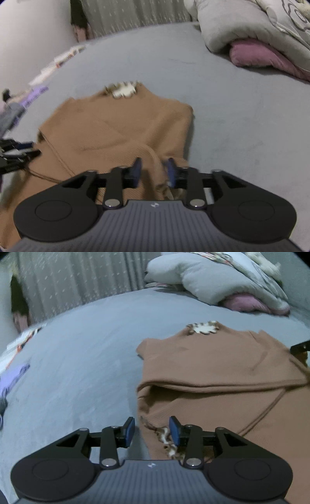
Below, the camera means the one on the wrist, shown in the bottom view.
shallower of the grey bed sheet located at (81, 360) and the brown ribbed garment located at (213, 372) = brown ribbed garment
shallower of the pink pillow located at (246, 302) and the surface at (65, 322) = pink pillow located at (246, 302)
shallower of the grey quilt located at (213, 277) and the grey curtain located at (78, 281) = grey quilt
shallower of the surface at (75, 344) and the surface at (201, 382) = surface at (201, 382)
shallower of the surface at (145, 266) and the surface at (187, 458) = surface at (187, 458)
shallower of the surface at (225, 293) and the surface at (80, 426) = surface at (80, 426)
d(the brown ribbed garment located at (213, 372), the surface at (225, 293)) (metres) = 0.51
